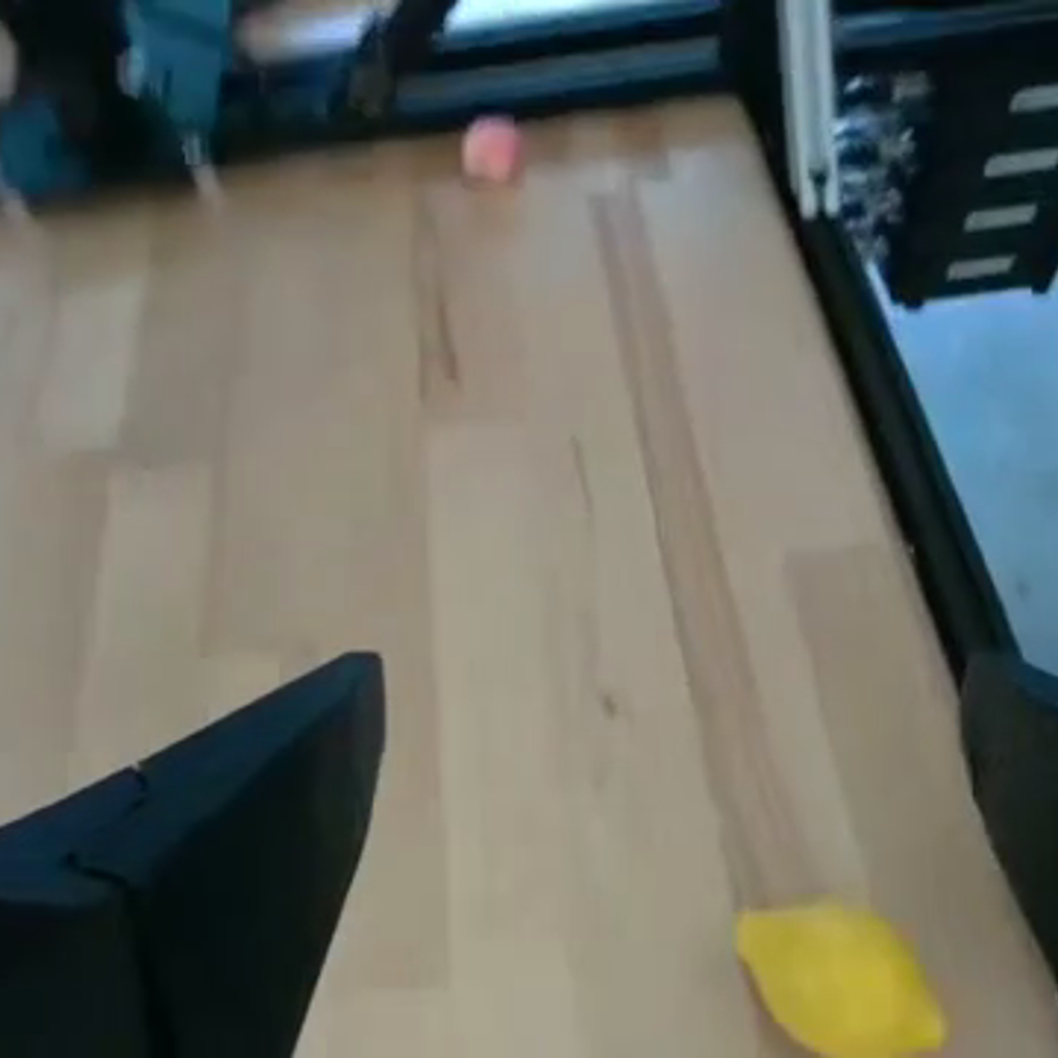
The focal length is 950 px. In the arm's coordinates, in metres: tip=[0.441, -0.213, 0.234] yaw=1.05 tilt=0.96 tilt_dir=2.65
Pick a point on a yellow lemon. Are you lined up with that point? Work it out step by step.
Yellow lemon: at (839, 980)
Where the gripper would land, going straight down: (640, 1018)
Error right in the picture ≈ 0.058 m
Error up in the picture ≈ 0.004 m
Picture right, in the arm's axes = (cos(yaw), sin(yaw)) = (cos(1.05), sin(1.05)) = (0.498, 0.867)
Picture up, in the arm's axes = (-sin(yaw), cos(yaw)) = (-0.867, 0.498)
Move = error right × picture right + error up × picture up = 0.058 × (0.498, 0.867) + 0.004 × (-0.867, 0.498) = (0.025, 0.052) m
Goal = tip + move = (0.441, -0.213) + (0.025, 0.052) = (0.466, -0.161) m
Distance to move = √(0.025² + 0.052²) = 0.058 m
Lined up (within 0.02 m)? 0.058 ≥ 0.02, so no
